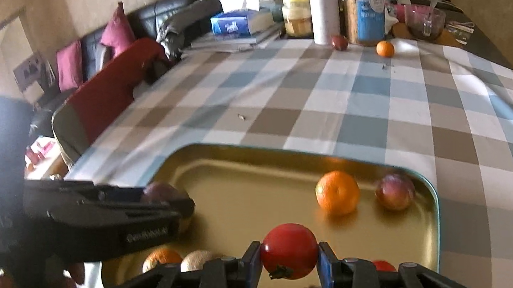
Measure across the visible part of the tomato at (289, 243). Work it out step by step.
Physical size ≈ 3.0 cm
Edges: (289, 223), (289, 279)
Size in pixels = 279 − 223 = 56 px
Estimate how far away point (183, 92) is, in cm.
49.6
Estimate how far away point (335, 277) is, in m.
0.09
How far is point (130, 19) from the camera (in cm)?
161.7
